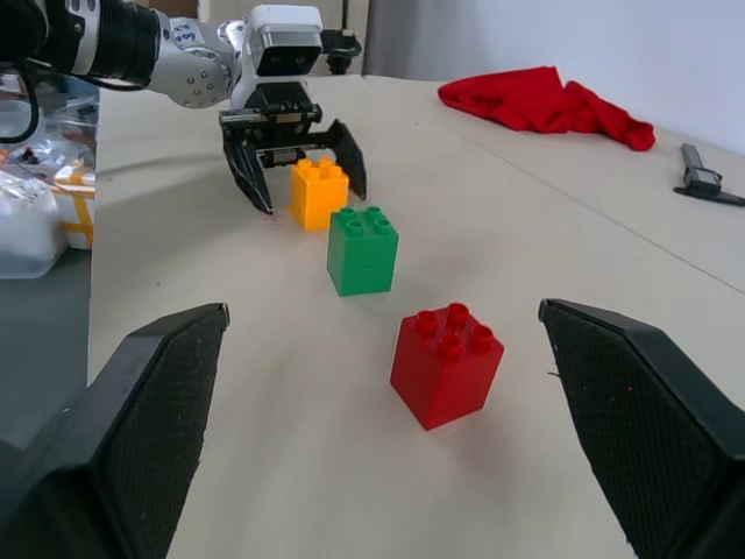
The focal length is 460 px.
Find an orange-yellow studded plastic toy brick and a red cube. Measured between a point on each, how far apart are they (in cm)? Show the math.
Orange-yellow studded plastic toy brick: pixel (319, 195), depth ≈ 31.1 cm
Red cube: pixel (448, 354), depth ≈ 17.7 cm
Difference in the image plane ≈ 10.5 cm
Depth difference = 31.1 − 17.7 = 13.4 cm
Straight-line distance = √(difference in the image plane² + depth difference²) = √(10.5² + 13.4²) = 17.0 cm
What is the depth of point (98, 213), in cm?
31.1
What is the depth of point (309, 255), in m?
0.297
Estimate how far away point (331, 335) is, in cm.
23.6
